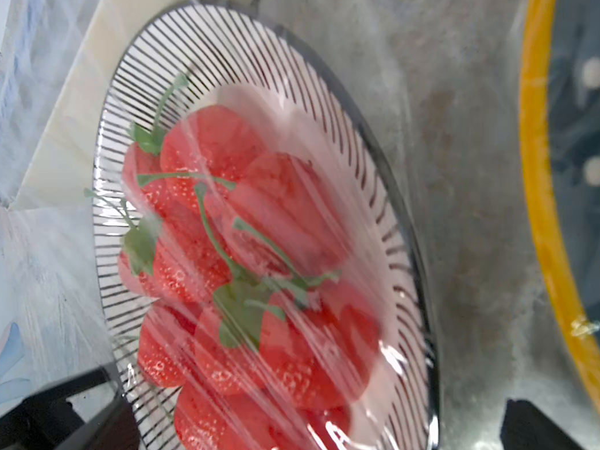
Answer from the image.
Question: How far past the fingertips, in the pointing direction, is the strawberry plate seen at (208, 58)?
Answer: 89 millimeters.

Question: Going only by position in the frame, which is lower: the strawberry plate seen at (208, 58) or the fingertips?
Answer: The fingertips.

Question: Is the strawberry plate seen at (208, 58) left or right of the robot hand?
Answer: Left.

